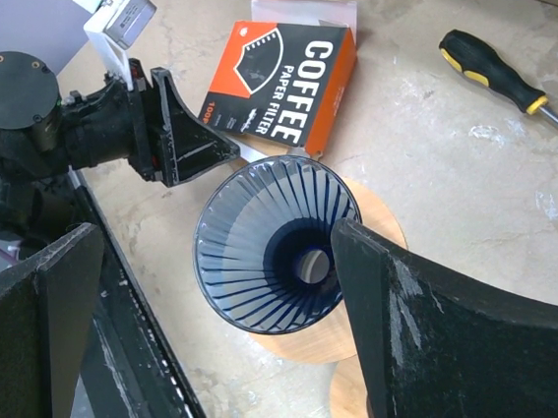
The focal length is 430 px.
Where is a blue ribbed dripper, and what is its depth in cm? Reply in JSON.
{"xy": [278, 241], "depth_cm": 28.3}
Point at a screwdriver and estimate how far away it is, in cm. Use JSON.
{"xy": [494, 69], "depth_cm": 36.1}
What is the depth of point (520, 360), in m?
0.055
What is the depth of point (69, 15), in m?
0.678
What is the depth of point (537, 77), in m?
0.365
